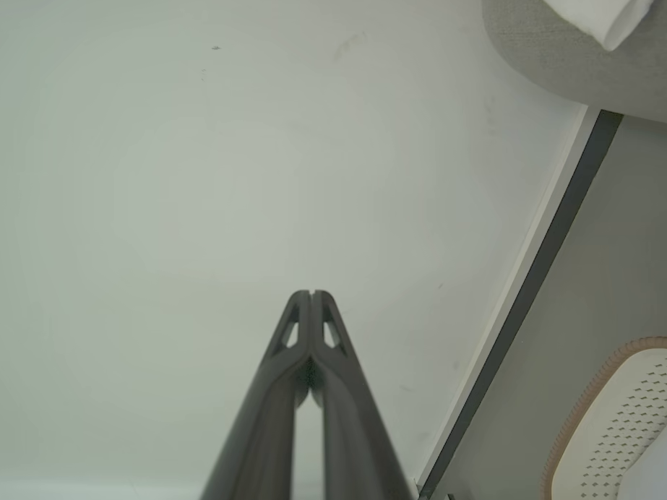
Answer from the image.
Q1. Give me the depth of the point at (547, 238). Tell me briefly.
A1. It's roughly 64.0 cm from the lens.

Q2. Tell me the distance from the viewpoint to the point at (265, 131). Tell me briefly.
A2. 50.9 cm.

Q3. Tell which is farther away: the point at (537, 423) or the point at (46, 461). Tell me briefly.
A3. The point at (46, 461) is the more distant one.

Q4. For this image, determine the depth of the point at (640, 433). Tell me briefly.
A4. That's 41.4 cm.

